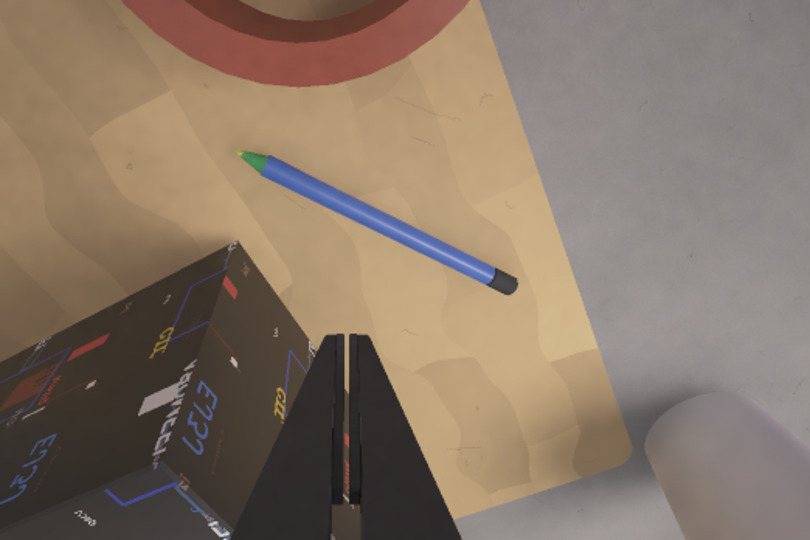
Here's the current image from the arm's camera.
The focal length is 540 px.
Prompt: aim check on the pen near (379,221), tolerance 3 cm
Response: Yes.

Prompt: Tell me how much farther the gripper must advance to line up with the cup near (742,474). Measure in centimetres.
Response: 3.8 cm.

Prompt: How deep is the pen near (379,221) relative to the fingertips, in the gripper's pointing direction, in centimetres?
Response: 7.1 cm.

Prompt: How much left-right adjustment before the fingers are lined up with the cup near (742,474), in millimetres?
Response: 147 mm to the right.

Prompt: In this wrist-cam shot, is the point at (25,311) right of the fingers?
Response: No.

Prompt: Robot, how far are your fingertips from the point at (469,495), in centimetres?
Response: 18.6 cm.

